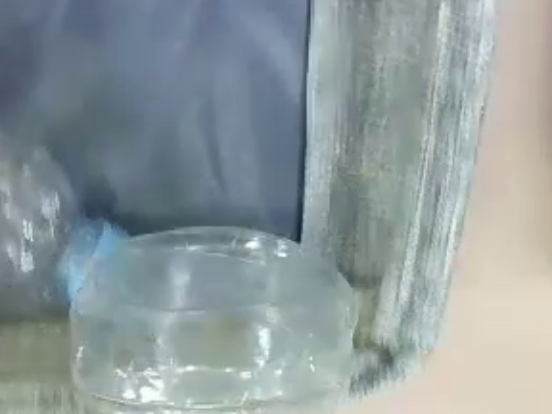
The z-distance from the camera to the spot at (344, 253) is 28.7 cm.
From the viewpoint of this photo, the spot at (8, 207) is 23.0 cm away.
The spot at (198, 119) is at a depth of 26.2 cm.
